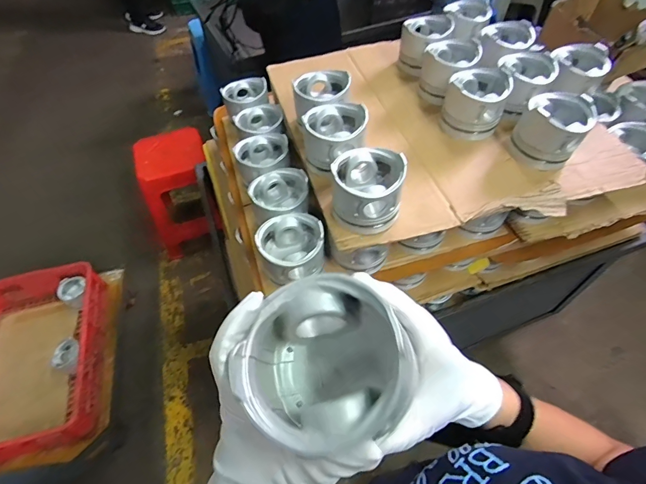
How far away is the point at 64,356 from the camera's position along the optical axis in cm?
127.7

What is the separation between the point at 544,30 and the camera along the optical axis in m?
0.844

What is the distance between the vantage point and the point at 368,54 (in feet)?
2.847

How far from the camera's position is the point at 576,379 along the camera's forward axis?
137.6cm

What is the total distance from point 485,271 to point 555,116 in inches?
14.32

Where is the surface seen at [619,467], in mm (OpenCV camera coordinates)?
(261, 198, 332)

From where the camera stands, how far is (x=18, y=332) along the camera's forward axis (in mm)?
1415

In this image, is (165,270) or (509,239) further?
(165,270)

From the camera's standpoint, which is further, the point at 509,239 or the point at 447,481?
the point at 509,239

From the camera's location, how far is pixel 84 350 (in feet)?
4.110

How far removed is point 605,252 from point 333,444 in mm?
1074

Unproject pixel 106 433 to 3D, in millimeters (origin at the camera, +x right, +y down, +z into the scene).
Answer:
(-669, 590, 1165)

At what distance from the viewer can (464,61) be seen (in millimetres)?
696

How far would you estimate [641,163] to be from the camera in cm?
65.9

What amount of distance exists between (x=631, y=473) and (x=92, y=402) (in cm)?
139.9

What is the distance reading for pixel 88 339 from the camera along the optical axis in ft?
4.151

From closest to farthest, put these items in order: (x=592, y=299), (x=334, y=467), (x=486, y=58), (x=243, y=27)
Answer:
(x=334, y=467) < (x=486, y=58) < (x=243, y=27) < (x=592, y=299)

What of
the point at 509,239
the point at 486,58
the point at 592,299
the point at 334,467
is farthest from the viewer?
the point at 592,299

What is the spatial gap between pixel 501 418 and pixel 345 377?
166 millimetres

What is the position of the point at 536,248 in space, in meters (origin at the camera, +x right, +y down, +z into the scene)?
(0.429, 0.013, 0.761)

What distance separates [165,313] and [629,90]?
1.662m

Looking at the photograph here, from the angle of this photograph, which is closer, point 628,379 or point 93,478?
point 628,379

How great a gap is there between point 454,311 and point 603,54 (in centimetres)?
58.6
